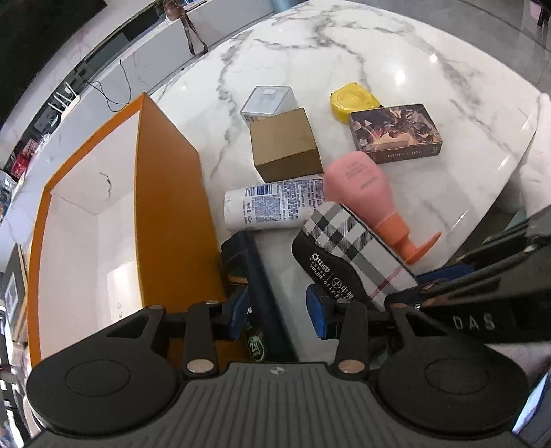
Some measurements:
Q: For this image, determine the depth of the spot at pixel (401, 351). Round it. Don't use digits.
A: Six centimetres
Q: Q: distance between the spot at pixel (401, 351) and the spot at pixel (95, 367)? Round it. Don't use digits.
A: Eight centimetres
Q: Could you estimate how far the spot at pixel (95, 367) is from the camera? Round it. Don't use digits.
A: Five centimetres
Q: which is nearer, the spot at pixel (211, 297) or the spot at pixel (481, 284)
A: The spot at pixel (481, 284)
